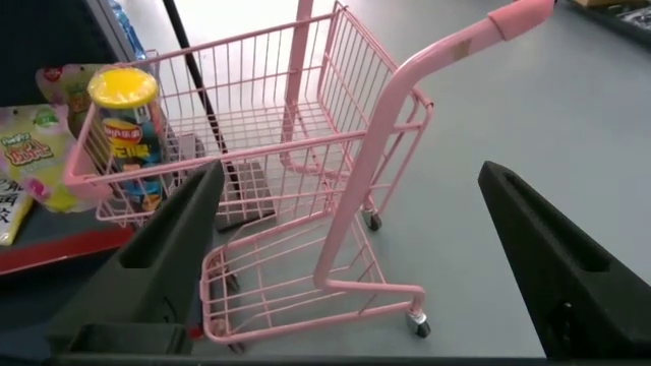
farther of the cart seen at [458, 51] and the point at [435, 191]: point at [435, 191]
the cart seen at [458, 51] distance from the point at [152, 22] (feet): 8.3
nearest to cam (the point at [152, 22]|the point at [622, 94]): point at [622, 94]
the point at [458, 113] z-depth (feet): 5.3
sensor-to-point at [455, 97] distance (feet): 5.6
